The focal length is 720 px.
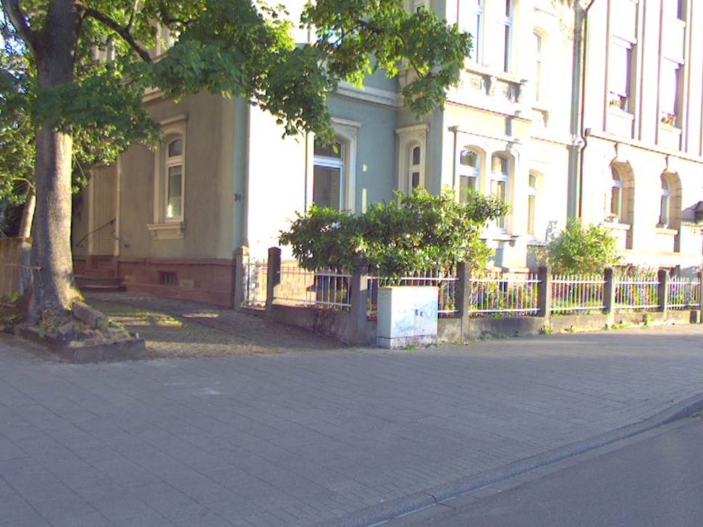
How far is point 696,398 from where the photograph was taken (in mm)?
8895

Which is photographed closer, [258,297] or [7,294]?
[7,294]

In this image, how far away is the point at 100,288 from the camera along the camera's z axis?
683 inches

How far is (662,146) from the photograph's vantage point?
25920mm

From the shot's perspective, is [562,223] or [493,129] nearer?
[493,129]

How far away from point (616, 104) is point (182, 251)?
15.5m

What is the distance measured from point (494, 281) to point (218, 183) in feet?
20.0

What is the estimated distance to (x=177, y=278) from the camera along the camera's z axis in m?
15.9

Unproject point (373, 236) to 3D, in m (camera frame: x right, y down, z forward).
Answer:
(0.35, -0.42, 11.71)

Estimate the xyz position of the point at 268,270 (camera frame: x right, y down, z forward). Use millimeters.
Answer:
(-1541, 119, 13246)

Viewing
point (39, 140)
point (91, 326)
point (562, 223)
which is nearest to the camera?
point (91, 326)

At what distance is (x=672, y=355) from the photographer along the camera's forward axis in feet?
40.3

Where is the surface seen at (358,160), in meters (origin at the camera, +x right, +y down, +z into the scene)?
(0.11, -2.24, 16.44)

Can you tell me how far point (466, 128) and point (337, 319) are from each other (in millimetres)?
7006

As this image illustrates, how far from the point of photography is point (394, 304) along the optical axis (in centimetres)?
1155

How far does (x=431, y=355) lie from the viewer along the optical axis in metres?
10.9

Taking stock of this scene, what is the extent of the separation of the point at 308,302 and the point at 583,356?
4664mm

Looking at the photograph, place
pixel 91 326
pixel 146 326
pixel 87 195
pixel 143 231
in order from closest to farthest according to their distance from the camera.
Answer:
pixel 91 326, pixel 146 326, pixel 143 231, pixel 87 195

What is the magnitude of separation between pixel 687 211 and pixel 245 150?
1964 centimetres

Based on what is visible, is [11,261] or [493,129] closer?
[11,261]

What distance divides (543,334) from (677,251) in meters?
15.2

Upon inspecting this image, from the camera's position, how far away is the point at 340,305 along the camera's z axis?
12.3 m

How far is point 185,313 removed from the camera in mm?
13025
